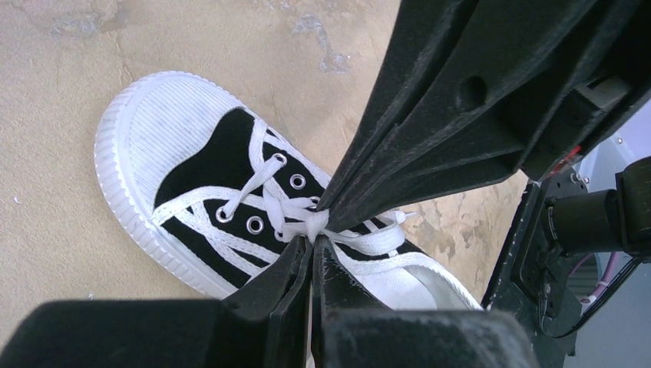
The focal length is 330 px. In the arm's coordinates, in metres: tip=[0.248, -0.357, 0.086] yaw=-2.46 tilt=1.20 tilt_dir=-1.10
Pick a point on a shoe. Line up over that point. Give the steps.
Shoe: at (211, 185)
Spot straight below the gripper: (263, 258)
Error right in the picture ≈ -0.042 m
Error up in the picture ≈ 0.029 m
Picture right, in the arm's axes = (cos(yaw), sin(yaw)) = (cos(-2.46), sin(-2.46)) = (-0.777, -0.630)
Picture up, in the arm's axes = (-sin(yaw), cos(yaw)) = (0.630, -0.777)
Move = error right · picture right + error up · picture up = -0.042 · (-0.777, -0.630) + 0.029 · (0.630, -0.777) = (0.051, 0.004) m
New position = tip + move = (0.248, -0.357) + (0.051, 0.004) = (0.299, -0.353) m
Length of the move = √(0.051² + 0.004²) = 0.051 m
Already lined up (within 0.02 m)? 0.051 ≥ 0.02, so no
